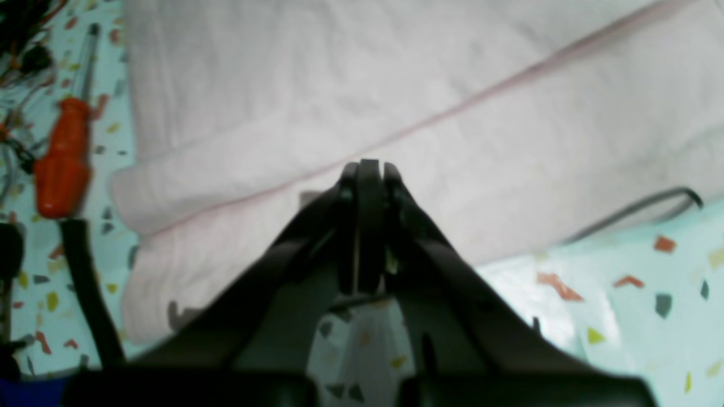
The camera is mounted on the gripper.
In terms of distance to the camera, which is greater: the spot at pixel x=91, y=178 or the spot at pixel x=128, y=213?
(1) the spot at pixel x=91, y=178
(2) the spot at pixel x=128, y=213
(1) the spot at pixel x=91, y=178
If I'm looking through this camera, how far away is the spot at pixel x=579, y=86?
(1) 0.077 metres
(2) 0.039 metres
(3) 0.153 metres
(3) 0.153 metres
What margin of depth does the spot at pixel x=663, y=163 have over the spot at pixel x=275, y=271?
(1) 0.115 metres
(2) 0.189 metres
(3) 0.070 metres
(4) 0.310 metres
(3) 0.070 metres
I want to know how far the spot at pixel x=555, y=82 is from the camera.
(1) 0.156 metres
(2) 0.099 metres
(1) 0.156 metres
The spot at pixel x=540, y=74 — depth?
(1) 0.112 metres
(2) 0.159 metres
(2) 0.159 metres
